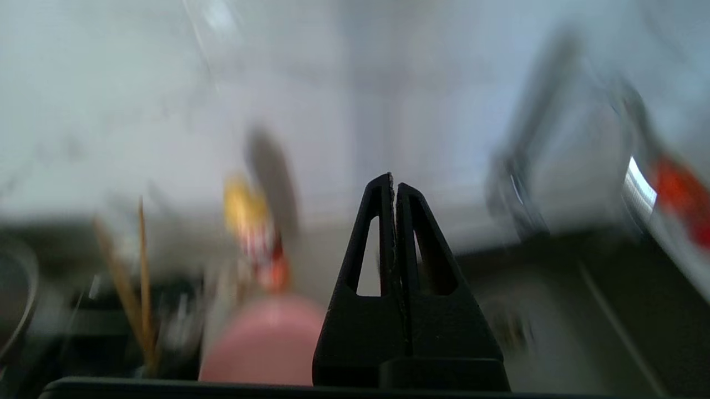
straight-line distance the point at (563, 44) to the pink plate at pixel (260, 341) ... 598 millimetres.
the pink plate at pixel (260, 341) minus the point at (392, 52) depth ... 78 millimetres.
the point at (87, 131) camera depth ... 444 millimetres.
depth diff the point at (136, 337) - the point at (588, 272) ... -335 millimetres.
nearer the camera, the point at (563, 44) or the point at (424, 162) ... The point at (563, 44).
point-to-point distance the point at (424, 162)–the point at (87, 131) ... 479 millimetres.
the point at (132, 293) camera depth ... 541 millimetres.
